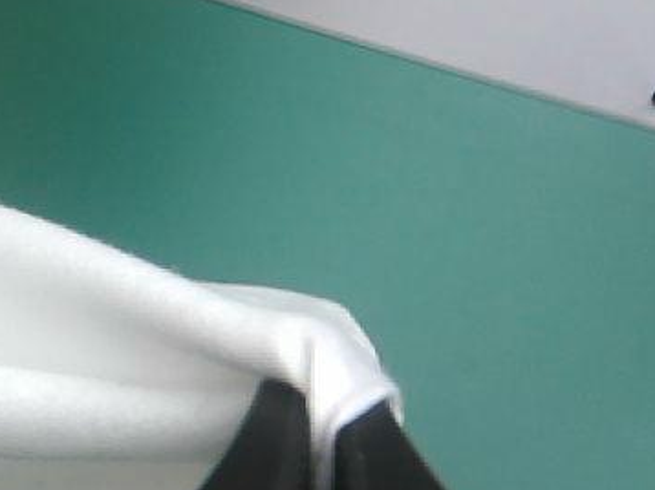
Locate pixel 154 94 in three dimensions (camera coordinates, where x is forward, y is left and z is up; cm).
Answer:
(50.0, 9.7, 8.4)

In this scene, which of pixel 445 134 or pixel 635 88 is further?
pixel 635 88

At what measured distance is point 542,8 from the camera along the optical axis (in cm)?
156.5

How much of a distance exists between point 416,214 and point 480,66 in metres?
1.07

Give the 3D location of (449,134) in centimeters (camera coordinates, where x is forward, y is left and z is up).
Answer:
(50.7, -6.8, 6.2)

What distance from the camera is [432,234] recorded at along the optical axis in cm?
47.5

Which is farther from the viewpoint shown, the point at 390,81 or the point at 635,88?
the point at 635,88

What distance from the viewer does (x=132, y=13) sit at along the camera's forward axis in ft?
1.73

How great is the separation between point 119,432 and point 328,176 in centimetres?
35.2

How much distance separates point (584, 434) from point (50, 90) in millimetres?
329

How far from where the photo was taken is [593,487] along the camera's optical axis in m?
0.42

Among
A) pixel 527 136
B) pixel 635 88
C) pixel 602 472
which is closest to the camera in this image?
pixel 602 472

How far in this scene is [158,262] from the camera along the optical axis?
1.487 ft

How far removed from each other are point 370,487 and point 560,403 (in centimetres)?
36.7

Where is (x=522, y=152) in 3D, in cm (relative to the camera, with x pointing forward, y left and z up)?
(50.6, -10.9, 5.2)

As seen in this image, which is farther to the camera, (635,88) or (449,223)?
(635,88)

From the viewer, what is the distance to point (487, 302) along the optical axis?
1.507 feet

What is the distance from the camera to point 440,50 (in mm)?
1505

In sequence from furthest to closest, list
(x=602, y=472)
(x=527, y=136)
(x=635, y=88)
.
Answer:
(x=635, y=88), (x=527, y=136), (x=602, y=472)

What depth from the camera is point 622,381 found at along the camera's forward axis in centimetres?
44.7

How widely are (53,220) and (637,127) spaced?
12.90 inches

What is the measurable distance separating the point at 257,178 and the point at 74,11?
0.15m

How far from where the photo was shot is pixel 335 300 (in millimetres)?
452
